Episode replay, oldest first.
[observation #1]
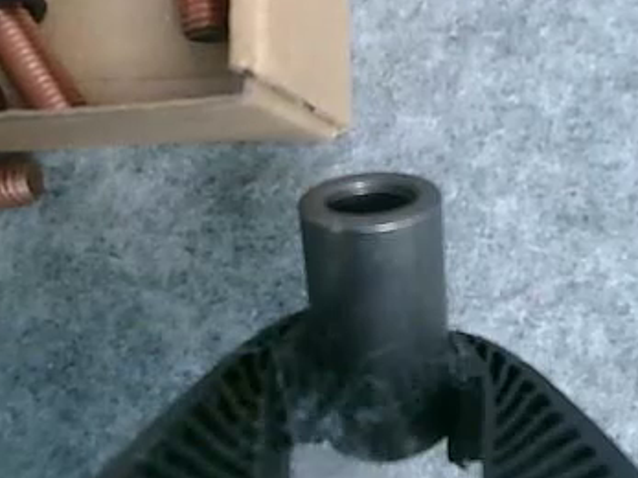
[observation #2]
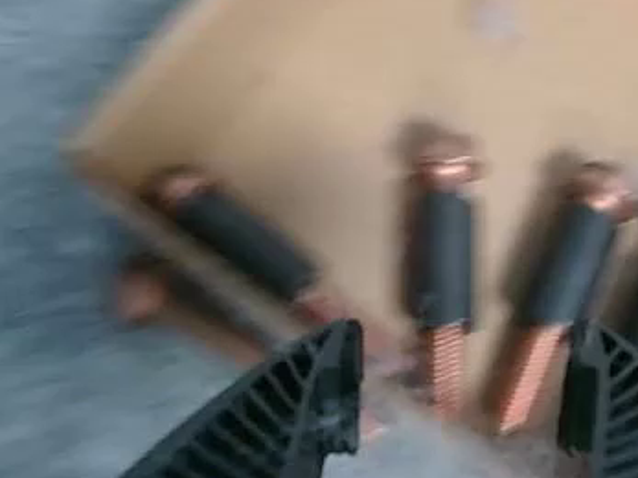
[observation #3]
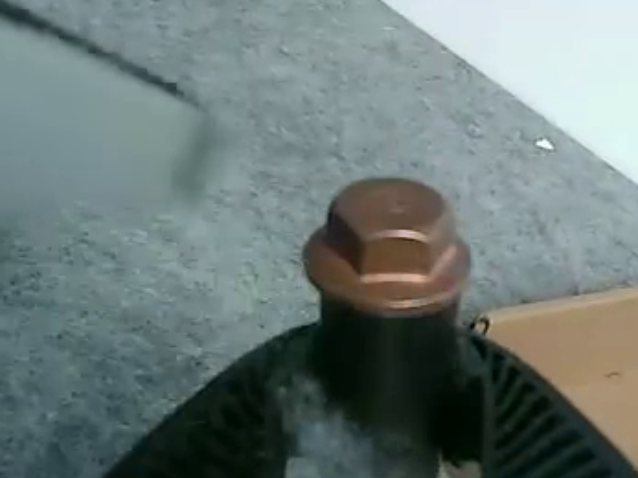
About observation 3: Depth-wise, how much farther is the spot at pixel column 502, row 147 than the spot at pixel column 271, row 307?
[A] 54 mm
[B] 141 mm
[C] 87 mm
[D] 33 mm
B
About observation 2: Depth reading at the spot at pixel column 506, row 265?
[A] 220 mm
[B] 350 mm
A
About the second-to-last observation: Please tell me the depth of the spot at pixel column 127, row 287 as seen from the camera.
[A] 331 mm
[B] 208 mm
B
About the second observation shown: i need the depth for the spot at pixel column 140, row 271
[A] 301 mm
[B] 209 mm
B
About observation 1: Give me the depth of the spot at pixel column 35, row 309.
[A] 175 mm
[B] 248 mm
A
